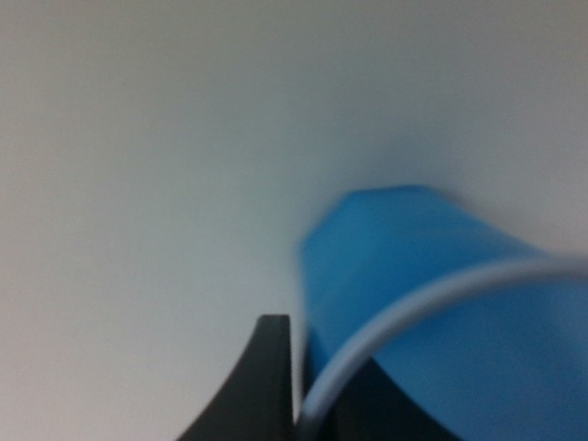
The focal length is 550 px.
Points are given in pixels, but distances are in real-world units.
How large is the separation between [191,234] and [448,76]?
0.274 ft

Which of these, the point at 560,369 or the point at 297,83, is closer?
the point at 297,83

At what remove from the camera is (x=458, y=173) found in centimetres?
15.3

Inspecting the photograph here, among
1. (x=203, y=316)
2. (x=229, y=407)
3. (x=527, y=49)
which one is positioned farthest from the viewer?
(x=203, y=316)

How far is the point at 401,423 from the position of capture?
0.08m

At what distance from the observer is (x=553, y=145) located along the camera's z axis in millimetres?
150

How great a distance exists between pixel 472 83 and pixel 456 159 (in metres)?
0.02

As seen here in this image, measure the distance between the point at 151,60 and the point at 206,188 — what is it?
37mm

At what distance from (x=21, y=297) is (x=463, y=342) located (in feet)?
0.46

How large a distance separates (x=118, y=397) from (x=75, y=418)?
0.02 metres

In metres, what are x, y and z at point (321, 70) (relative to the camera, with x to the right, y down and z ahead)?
(0.007, -0.039, 0.145)

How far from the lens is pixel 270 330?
106mm

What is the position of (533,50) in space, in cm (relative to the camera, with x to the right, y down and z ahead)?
(6.0, -4.3, 14.2)

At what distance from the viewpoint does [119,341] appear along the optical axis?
0.583 ft

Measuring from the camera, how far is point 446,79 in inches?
5.70

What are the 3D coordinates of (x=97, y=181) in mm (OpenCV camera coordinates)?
(-56, -11, 157)

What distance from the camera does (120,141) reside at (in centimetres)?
15.3

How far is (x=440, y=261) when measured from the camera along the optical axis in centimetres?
16.4

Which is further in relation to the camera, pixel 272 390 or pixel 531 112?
pixel 531 112

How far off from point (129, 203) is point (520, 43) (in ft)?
0.37

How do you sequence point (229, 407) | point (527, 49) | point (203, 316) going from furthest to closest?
point (203, 316), point (527, 49), point (229, 407)

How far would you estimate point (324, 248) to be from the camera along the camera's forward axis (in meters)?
0.16

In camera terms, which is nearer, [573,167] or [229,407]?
[229,407]
